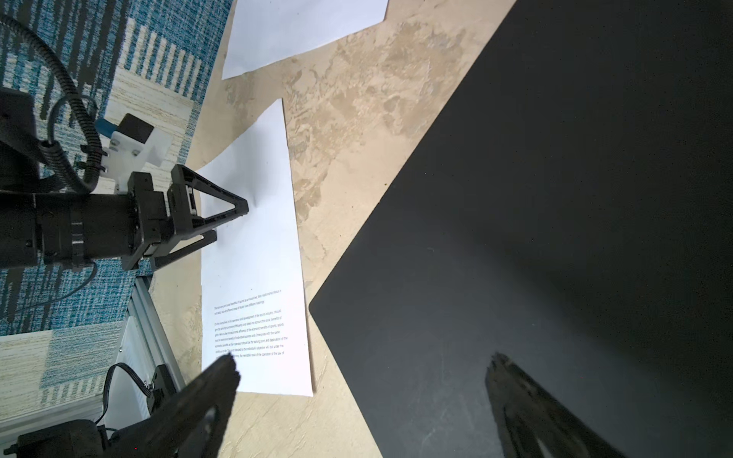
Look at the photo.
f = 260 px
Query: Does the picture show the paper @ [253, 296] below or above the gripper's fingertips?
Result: In the picture, the paper @ [253, 296] is above the gripper's fingertips.
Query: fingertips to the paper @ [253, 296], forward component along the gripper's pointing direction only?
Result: 173 millimeters.
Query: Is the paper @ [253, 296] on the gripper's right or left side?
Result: Left, that's it.
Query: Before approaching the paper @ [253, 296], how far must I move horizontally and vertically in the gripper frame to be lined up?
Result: You'd move 123 millimeters to the left and 116 millimeters down.
